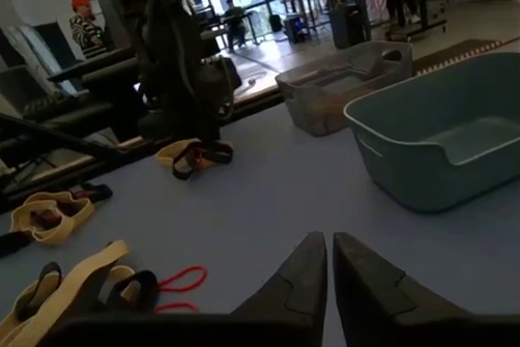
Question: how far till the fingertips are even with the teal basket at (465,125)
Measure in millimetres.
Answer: 310

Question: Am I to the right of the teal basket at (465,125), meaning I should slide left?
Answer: No

